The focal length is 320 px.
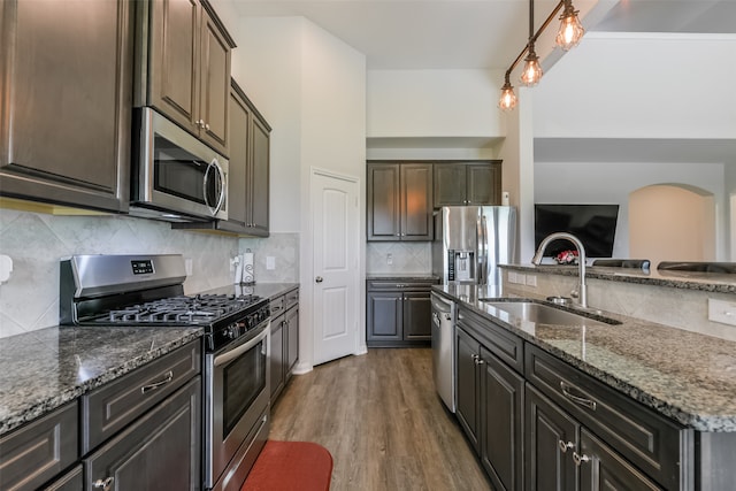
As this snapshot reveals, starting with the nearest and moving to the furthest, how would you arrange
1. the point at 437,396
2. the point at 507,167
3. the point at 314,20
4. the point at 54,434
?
the point at 54,434
the point at 437,396
the point at 314,20
the point at 507,167

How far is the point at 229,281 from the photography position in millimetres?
3068

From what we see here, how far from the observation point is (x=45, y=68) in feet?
3.04

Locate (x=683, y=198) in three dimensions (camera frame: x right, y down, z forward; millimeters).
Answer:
(6633, -991, 6824)

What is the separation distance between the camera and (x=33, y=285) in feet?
4.08

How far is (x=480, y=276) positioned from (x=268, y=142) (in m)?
2.89

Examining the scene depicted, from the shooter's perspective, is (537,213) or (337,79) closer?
(337,79)

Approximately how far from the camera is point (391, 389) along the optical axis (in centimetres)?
288

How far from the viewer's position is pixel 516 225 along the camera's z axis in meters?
4.05

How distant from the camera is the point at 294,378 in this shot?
3.13 m

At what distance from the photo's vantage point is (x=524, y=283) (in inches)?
99.2

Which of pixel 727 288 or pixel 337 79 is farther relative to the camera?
pixel 337 79

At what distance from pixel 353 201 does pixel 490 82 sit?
2.61m

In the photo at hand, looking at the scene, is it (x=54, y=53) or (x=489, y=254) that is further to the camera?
(x=489, y=254)

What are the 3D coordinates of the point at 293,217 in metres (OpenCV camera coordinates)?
(-0.77, -0.29, 3.36)

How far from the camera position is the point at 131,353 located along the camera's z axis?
37.9 inches

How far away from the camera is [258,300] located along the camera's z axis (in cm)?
196

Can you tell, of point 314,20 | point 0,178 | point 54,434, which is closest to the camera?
point 54,434

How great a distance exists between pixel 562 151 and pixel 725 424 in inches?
209

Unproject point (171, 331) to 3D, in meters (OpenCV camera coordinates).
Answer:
(-0.74, 0.33, 1.23)

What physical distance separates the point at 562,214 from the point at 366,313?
3353 mm

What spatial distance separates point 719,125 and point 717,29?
2.10 metres

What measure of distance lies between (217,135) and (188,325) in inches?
46.1
